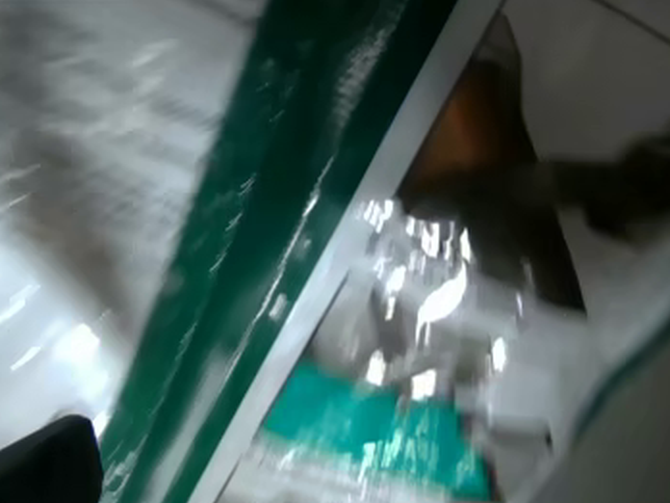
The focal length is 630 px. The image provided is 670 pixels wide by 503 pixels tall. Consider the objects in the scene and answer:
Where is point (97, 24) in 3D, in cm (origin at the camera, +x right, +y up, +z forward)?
(-3.0, 2.9, 8.1)

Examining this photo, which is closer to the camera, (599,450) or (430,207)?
(430,207)

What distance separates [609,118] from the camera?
0.079m

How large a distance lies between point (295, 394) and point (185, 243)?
33 millimetres

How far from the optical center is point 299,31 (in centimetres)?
7.8

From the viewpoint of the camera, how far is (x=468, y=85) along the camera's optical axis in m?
0.079

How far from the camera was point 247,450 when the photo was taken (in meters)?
0.118

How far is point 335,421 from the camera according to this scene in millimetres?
112

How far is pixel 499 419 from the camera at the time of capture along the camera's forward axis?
109mm

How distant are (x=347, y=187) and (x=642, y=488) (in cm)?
8.5

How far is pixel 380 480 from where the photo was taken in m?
0.119

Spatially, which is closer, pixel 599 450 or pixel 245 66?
pixel 245 66

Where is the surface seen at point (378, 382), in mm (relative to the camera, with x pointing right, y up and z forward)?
(8, -22, 106)

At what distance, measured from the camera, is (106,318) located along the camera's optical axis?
0.108 meters

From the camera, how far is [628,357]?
0.331ft

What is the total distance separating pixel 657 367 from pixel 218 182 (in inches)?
3.05

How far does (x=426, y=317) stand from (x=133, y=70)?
0.181 ft

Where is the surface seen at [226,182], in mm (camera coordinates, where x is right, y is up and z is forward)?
(-15, 10, 91)

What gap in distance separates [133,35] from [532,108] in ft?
0.172

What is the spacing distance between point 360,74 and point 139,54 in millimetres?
29
